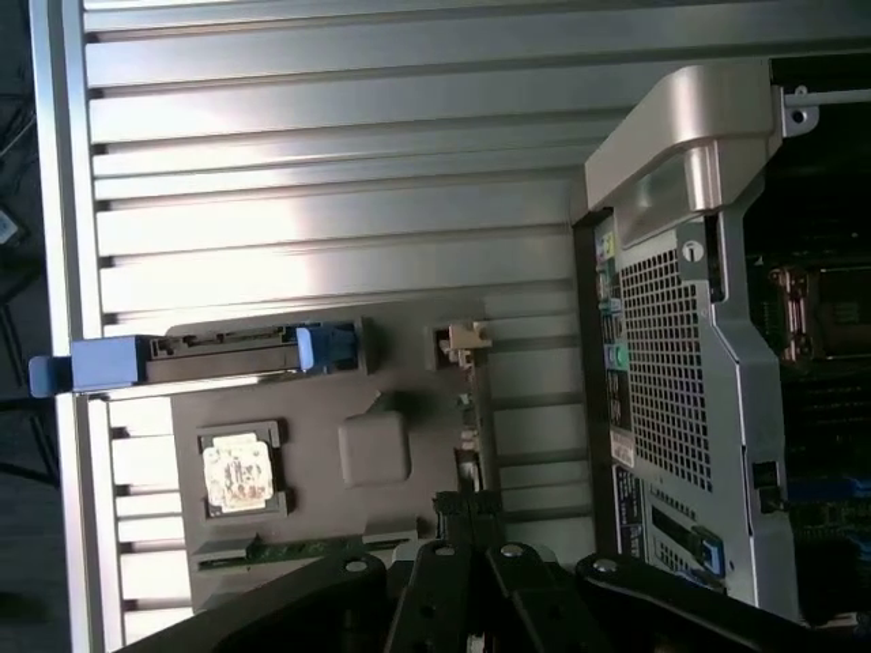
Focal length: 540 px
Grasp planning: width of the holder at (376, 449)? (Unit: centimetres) Maybe 2.9 centimetres.
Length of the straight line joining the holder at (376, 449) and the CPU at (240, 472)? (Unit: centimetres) Estimated: 16.4 centimetres.
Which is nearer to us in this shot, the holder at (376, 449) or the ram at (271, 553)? the holder
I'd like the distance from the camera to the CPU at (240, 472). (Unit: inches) Around 13.7 inches.
